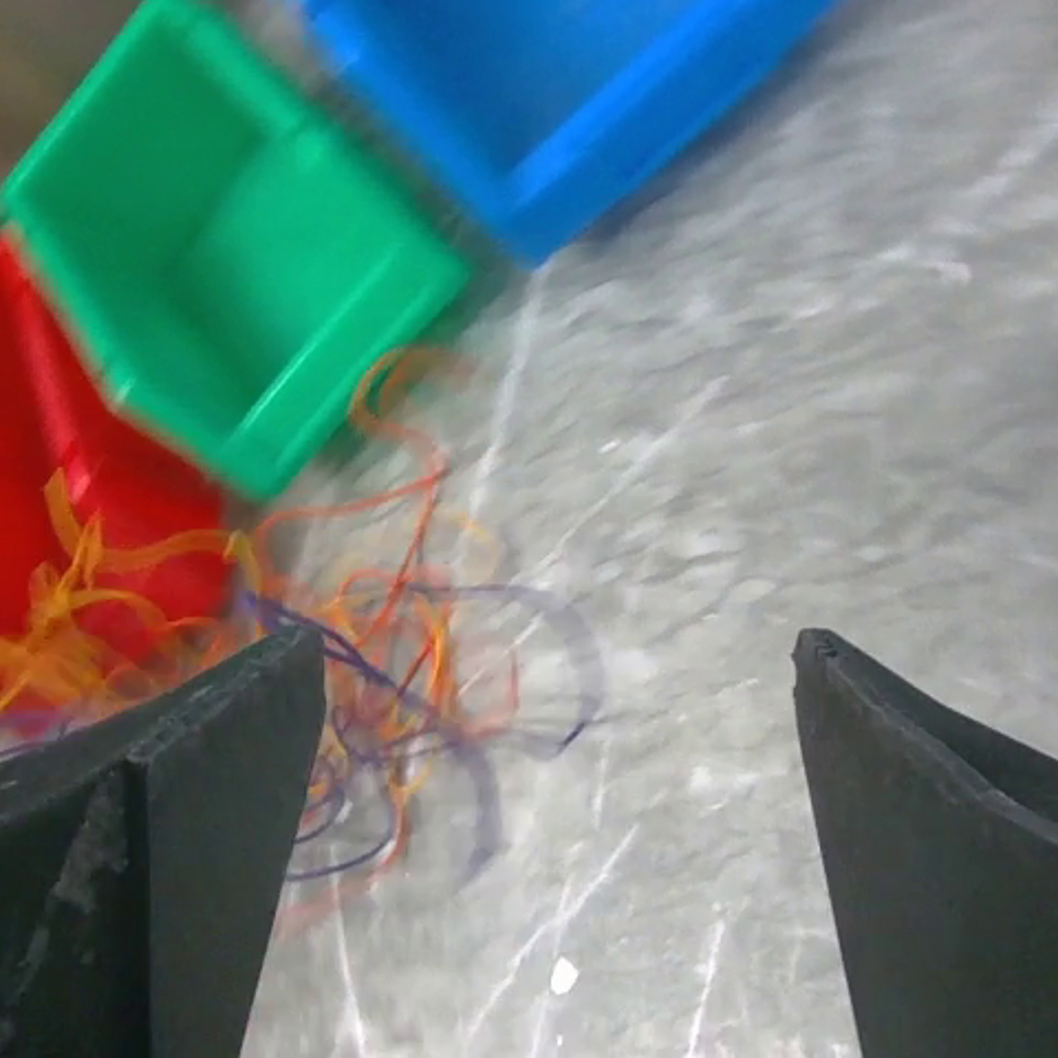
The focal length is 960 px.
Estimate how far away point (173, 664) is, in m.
0.387
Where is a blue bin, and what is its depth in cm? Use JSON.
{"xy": [543, 98], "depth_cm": 38.8}
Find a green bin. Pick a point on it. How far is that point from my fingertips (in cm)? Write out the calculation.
Where the fingertips would meet: at (553, 645), depth ≈ 14.9 cm
Green bin: at (245, 265), depth ≈ 44.3 cm
Ahead = object depth − fingertip depth = 44.3 − 14.9 = 29.4 cm
Right of the fingertips ≈ -15.4 cm
Down from the fingertips ≈ -13.9 cm
Straight-line distance = √(ahead² + right² + down²) = √(29.4² + (-15.4)² + (-13.9)²) = 36.0 cm
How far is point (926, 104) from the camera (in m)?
0.326
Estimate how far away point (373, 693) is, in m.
0.370
